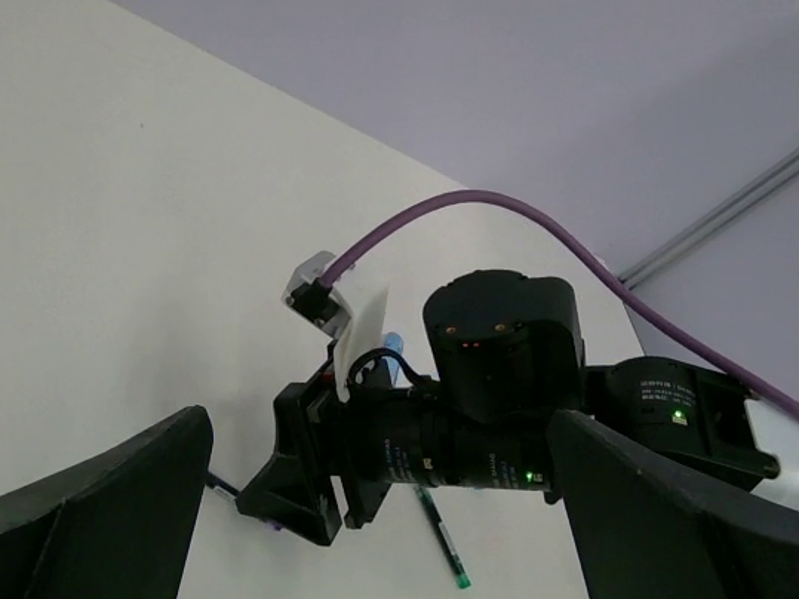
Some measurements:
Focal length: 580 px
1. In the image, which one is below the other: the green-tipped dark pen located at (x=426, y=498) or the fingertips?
The green-tipped dark pen located at (x=426, y=498)
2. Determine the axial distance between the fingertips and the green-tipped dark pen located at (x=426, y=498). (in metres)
0.155 m
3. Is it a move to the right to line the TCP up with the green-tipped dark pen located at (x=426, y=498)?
Yes
